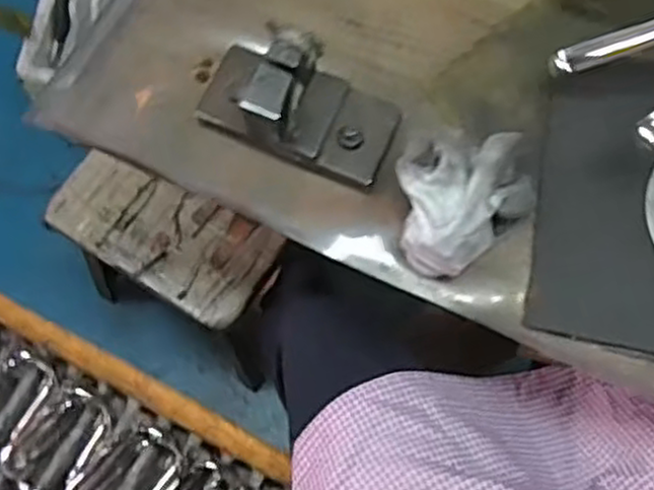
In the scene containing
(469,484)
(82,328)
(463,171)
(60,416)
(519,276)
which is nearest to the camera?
(463,171)

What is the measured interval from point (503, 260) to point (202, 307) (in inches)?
19.03

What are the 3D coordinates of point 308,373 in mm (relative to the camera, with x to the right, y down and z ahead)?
(-16, 112, 676)

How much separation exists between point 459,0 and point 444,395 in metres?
0.32

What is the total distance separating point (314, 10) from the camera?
569 mm

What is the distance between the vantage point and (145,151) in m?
0.54

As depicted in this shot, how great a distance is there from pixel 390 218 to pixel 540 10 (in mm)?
209

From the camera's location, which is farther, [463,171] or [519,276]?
[519,276]

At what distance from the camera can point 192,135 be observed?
0.55 metres

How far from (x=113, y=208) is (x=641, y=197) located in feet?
2.18

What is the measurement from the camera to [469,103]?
0.53m

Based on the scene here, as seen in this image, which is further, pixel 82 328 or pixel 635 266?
pixel 82 328

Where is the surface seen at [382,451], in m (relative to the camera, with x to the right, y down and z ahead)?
(0.042, 0.153, 0.579)

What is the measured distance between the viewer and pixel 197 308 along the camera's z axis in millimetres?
913

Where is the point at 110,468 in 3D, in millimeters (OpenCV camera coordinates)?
(-200, 205, 724)

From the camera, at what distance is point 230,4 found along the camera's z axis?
57.2 centimetres

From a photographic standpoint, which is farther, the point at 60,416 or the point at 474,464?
the point at 60,416

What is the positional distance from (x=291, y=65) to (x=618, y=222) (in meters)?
0.24

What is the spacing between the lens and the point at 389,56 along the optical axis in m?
0.56

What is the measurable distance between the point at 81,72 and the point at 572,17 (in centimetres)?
37.2

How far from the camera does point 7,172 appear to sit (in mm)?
1363

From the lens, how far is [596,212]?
502mm

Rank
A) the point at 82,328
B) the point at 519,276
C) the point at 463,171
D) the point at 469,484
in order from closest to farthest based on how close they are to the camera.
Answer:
the point at 463,171 → the point at 519,276 → the point at 469,484 → the point at 82,328
